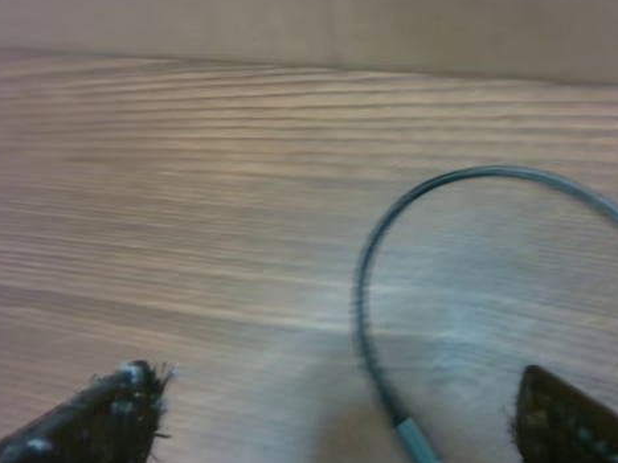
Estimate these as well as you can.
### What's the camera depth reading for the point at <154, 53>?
Depth: 29.0 cm.

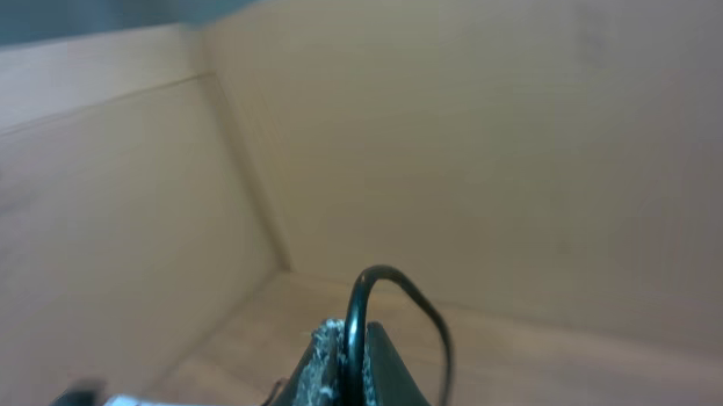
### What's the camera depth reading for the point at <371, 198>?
Depth: 88.7 cm.

